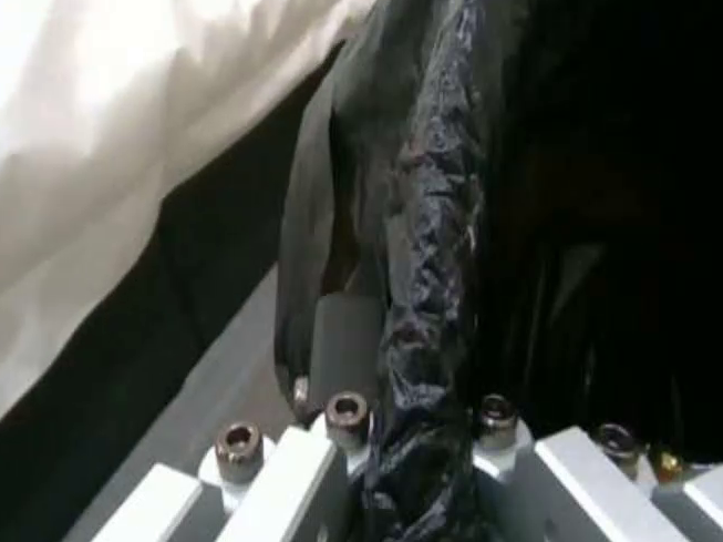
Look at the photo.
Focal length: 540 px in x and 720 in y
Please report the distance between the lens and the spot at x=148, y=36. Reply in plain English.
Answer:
Along the camera's viewing axis, the spot at x=148, y=36 is 294 mm out.
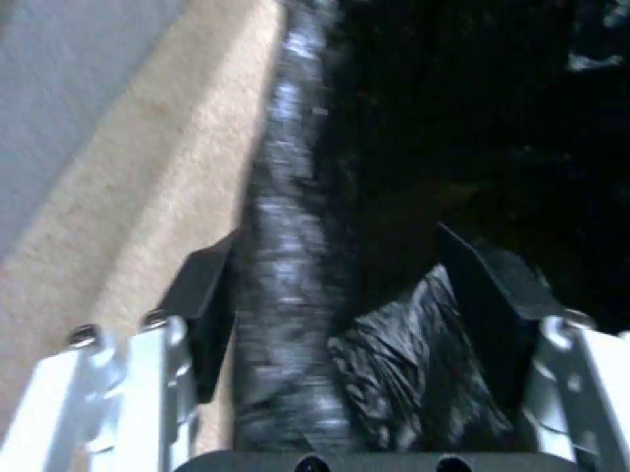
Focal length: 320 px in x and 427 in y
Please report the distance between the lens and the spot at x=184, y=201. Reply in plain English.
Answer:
Along the camera's viewing axis, the spot at x=184, y=201 is 354 mm out.
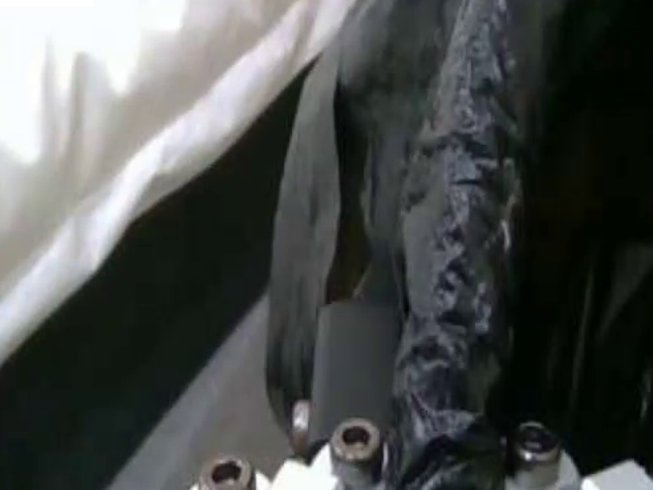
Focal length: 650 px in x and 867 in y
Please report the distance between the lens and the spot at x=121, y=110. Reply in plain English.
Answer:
Along the camera's viewing axis, the spot at x=121, y=110 is 335 mm out.
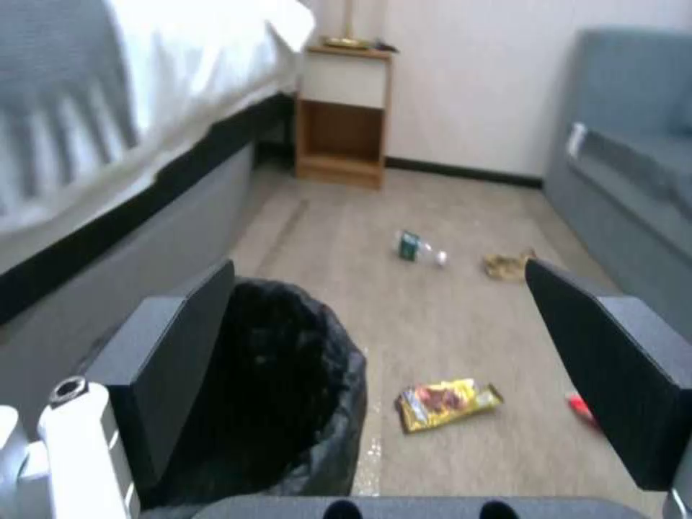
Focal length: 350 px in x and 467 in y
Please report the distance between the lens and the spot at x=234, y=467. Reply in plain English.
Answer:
Along the camera's viewing axis, the spot at x=234, y=467 is 489 mm out.
